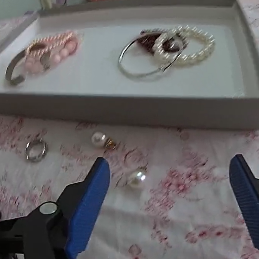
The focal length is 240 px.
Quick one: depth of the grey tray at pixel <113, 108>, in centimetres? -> 17.7 centimetres or so.
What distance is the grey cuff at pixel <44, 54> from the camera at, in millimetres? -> 262 millimetres, roughly.
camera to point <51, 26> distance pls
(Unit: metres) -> Estimated at 0.354 metres.
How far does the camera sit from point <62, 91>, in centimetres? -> It's roughly 23.9 centimetres from the lens.
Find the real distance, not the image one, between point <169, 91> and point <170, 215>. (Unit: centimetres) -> Roughly 11.2 centimetres.
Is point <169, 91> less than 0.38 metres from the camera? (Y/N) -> Y
